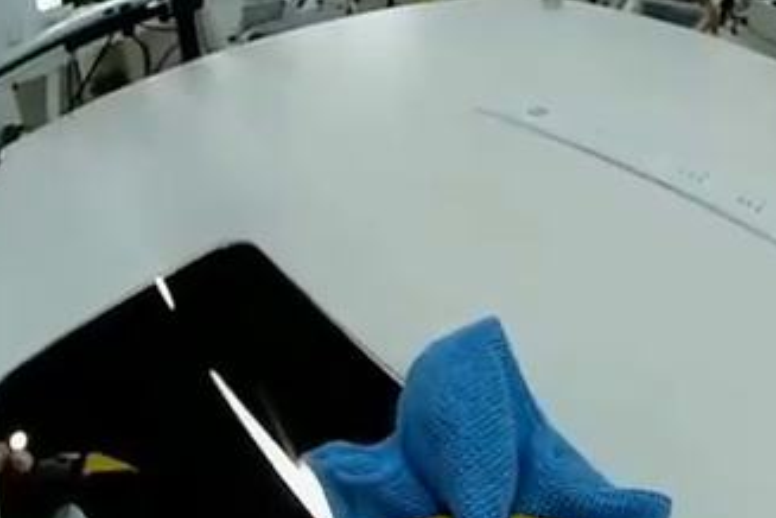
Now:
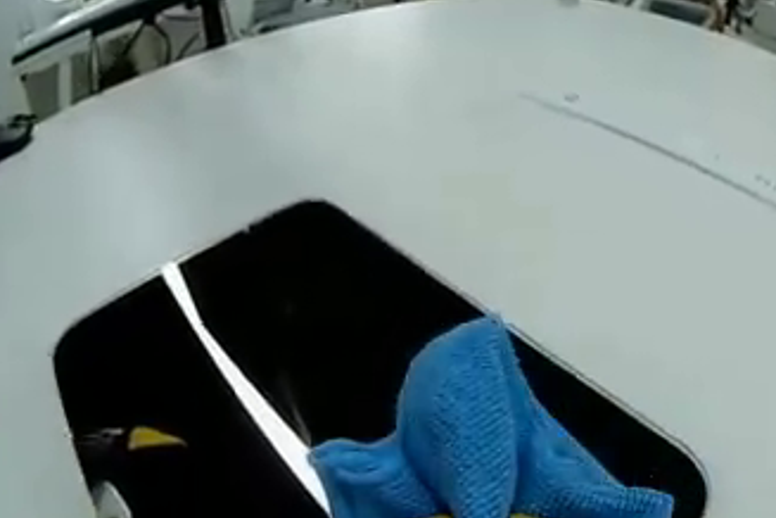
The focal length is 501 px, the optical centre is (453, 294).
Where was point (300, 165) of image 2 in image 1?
[263, 189]
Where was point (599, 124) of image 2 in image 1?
[573, 140]
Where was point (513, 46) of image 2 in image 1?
[492, 55]
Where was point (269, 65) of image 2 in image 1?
[240, 80]
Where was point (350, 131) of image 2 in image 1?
[309, 154]
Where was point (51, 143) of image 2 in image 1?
[18, 167]
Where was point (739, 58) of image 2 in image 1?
[730, 61]
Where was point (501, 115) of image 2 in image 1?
[470, 132]
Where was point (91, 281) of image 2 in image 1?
[45, 321]
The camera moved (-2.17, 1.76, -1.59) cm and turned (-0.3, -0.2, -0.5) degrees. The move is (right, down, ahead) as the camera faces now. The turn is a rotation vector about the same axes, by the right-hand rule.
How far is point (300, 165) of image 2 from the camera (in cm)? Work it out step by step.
Same point in image 1: (263, 189)
Lens distortion: too large to triangulate
Depth by eye ≈ 29.6 cm
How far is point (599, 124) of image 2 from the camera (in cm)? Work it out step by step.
Same point in image 1: (573, 140)
Lens distortion: too large to triangulate
Depth by eye ≈ 34.5 cm
